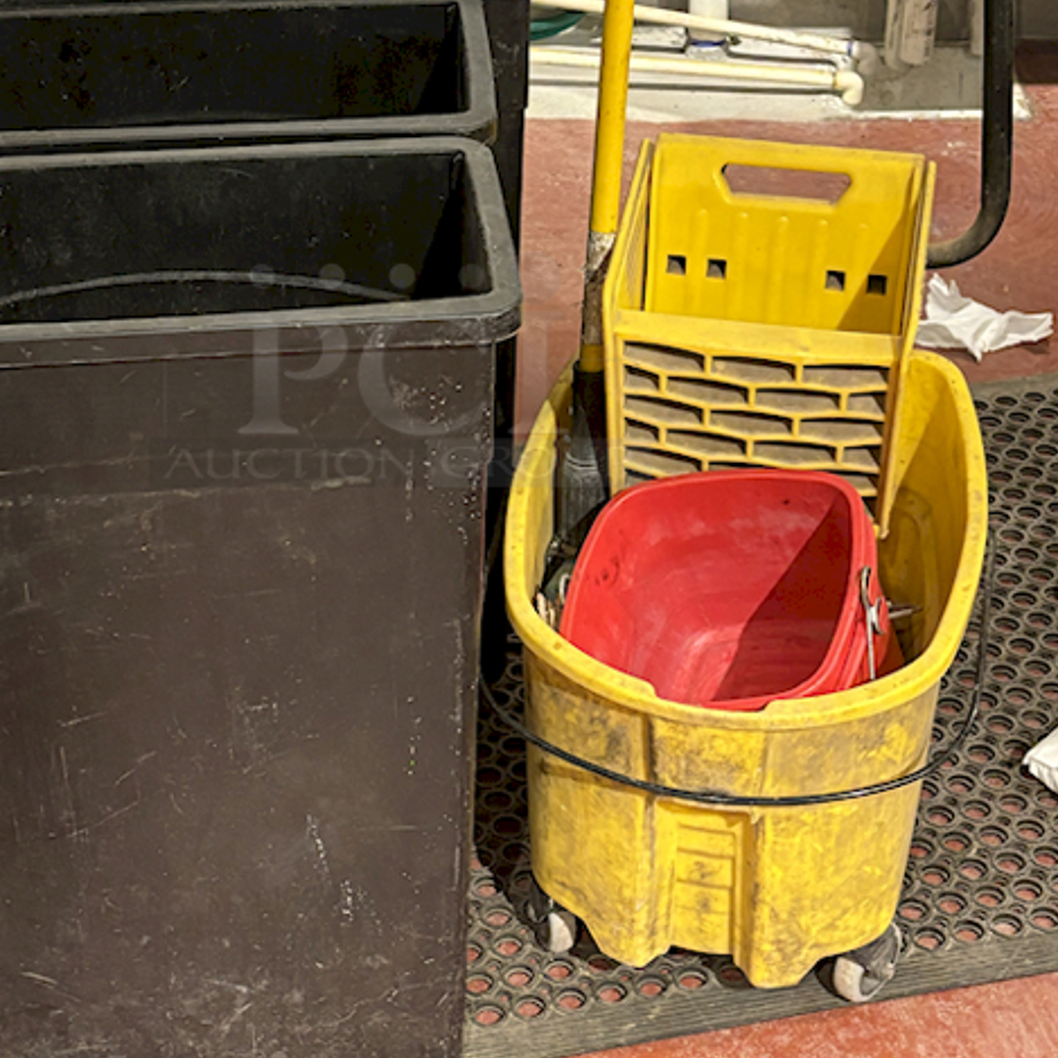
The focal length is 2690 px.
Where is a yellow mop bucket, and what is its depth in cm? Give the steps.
Location: (763, 754)
Opposite edges: (601, 944), (975, 420)
Apparent size = sqrt((975 - 601)^2 + (944 - 420)^2) = 644 px
Actual size: about 51.0 cm
Depth = focal length * actual size / apparent size = 2690 * 51.0 / 644 = 213.0 cm
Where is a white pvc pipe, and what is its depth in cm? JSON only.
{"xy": [711, 25], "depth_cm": 354.9}
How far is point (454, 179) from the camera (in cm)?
205.6
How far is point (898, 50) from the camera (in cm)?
359.9
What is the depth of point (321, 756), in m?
2.02
